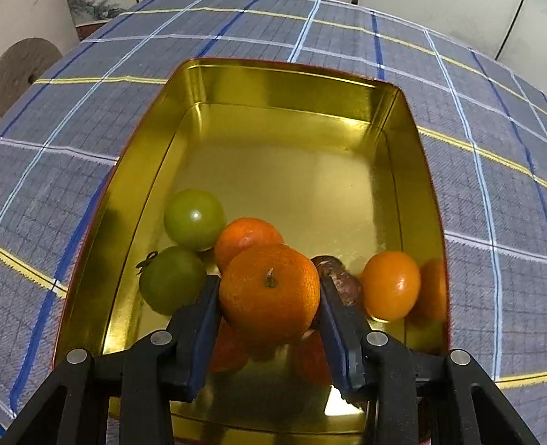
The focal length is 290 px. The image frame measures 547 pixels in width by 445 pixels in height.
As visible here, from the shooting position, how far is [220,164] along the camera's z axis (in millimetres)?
203

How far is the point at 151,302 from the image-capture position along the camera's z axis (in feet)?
0.429

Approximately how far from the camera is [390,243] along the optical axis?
0.182 m

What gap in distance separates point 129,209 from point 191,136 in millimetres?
84

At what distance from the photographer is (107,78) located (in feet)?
0.855

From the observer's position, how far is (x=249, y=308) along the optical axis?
0.316 ft

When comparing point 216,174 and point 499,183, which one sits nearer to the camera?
point 216,174

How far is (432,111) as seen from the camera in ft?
0.850

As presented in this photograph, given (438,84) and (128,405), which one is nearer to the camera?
(128,405)

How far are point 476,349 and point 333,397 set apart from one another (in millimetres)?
107

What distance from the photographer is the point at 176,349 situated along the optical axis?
75mm

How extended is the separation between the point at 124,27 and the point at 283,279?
466 millimetres

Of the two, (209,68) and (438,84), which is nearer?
(209,68)

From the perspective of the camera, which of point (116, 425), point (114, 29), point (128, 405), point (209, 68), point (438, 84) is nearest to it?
point (128, 405)

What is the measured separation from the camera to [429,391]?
6.5 centimetres

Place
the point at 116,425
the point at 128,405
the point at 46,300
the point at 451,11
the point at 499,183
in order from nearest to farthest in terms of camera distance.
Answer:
the point at 128,405 → the point at 116,425 → the point at 46,300 → the point at 499,183 → the point at 451,11

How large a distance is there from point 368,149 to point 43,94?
1.260 feet

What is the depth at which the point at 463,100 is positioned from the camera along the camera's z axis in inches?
11.09

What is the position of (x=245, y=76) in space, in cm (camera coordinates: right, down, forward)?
(-2.1, -11.5, 20.6)

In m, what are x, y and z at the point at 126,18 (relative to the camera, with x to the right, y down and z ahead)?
(-0.251, -0.346, 0.353)

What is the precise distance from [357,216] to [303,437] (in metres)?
0.143

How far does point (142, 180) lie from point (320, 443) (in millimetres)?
191

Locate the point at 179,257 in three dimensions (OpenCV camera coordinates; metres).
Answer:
(-0.046, 0.017, 0.135)
